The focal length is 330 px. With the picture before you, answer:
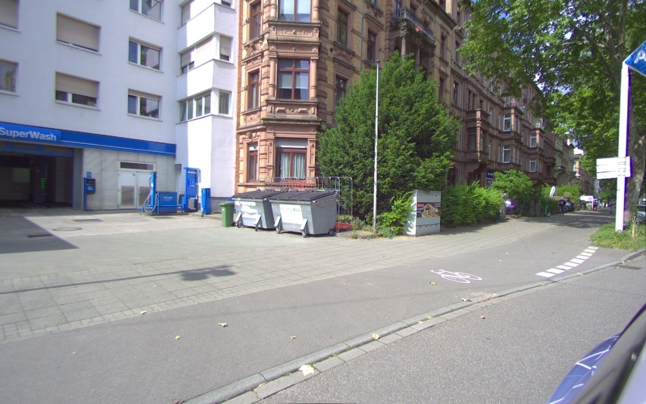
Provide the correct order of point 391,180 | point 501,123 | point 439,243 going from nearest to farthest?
point 439,243
point 391,180
point 501,123

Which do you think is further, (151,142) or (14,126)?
(151,142)

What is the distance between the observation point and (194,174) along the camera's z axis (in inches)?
726

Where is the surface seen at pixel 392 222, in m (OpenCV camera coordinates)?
(2.55, 0.82, 11.52)

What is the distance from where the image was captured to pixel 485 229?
14.8 meters

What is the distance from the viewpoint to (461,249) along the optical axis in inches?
367

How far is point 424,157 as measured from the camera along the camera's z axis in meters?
12.5

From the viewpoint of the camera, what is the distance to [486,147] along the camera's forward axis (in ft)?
107

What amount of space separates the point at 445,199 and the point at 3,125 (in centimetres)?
1953

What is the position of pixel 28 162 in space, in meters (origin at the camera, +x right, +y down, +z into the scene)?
(-18.57, -2.18, 21.38)

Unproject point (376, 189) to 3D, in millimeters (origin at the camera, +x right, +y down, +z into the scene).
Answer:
(1906, -284, 11067)

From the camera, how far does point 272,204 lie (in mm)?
11413

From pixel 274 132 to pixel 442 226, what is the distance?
28.0ft

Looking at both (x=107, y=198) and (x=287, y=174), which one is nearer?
(x=287, y=174)

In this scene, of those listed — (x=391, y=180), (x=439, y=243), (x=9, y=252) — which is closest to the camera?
(x=9, y=252)

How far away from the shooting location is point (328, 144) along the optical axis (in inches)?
488

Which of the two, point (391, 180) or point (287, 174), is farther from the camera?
point (287, 174)

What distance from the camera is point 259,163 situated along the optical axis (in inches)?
666

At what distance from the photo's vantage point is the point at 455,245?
10.1m

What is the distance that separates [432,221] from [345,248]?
5.08m

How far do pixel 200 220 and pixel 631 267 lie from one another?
14.8m

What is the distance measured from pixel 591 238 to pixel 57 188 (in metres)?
28.3

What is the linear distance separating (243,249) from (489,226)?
1335cm
